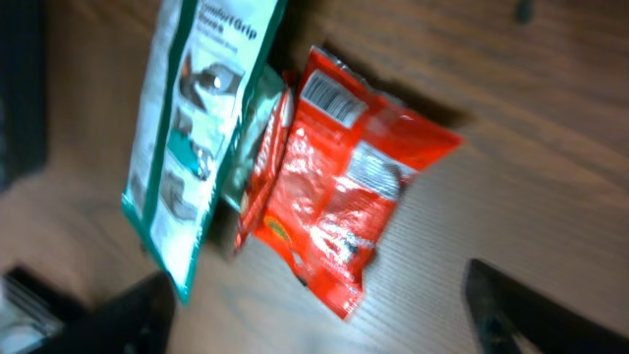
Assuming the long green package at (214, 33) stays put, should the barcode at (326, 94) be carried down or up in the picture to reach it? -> Up.
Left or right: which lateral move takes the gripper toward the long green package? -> Left.
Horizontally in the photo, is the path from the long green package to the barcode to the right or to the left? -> Right.
